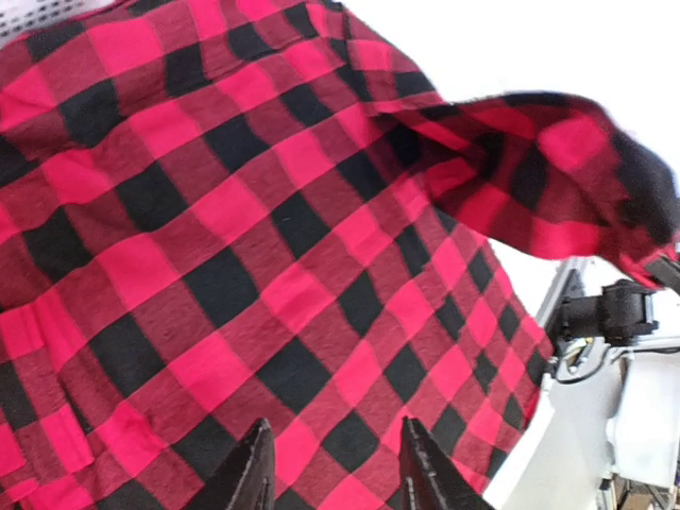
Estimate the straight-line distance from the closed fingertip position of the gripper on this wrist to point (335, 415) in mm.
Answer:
167

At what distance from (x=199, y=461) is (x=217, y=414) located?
34mm

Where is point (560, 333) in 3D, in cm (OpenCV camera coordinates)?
(32.8, 12.1, 45.3)

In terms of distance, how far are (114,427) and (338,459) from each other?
16.1 cm

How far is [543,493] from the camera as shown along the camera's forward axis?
1.284 feet

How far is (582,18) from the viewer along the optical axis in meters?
0.39

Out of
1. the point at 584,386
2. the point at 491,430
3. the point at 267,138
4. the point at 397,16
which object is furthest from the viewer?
the point at 584,386

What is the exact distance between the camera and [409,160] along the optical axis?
34.4 centimetres

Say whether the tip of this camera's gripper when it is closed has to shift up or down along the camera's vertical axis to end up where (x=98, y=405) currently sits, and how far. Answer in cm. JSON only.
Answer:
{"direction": "down", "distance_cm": 3.9}

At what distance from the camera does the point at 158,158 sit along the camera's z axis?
0.22 meters

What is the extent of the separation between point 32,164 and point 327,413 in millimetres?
265

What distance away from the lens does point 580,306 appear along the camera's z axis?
17.21 inches

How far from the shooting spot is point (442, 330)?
12.76 inches

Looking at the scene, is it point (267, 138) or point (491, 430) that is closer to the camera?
point (267, 138)

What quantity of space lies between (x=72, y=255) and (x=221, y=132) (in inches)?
5.31

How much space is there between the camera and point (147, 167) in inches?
8.36

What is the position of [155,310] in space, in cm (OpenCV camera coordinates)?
(-11.1, 3.7, 20.2)

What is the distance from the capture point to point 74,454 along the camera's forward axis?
15.1cm

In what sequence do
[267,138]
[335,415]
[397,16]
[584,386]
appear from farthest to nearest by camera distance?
[584,386], [397,16], [267,138], [335,415]

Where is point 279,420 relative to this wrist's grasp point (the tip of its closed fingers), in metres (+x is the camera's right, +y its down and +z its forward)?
(-0.037, 0.060, 0.125)

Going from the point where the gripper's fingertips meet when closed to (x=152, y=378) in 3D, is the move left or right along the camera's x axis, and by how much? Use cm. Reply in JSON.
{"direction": "left", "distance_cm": 11.1}

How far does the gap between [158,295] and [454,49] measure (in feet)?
1.65

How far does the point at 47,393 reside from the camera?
152 mm

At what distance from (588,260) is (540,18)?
44.3 cm

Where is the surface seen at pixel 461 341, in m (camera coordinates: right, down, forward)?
(0.124, 0.090, 0.336)

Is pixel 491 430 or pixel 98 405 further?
pixel 491 430
